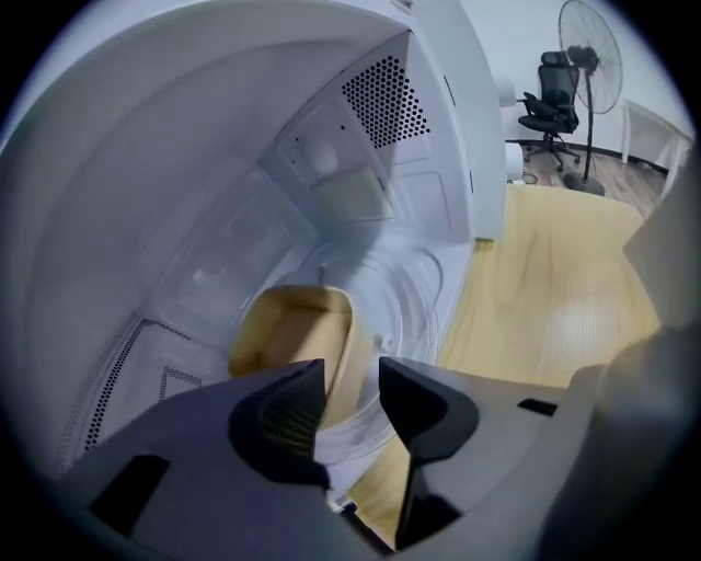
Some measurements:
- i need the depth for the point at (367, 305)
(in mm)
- 180 mm
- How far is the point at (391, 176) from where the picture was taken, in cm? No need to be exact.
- 14 cm
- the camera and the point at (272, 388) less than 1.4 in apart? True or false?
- false
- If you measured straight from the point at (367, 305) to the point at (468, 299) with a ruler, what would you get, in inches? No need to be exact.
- 5 in
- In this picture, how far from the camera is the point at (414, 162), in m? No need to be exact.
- 0.11 m
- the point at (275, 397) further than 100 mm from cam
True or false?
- false
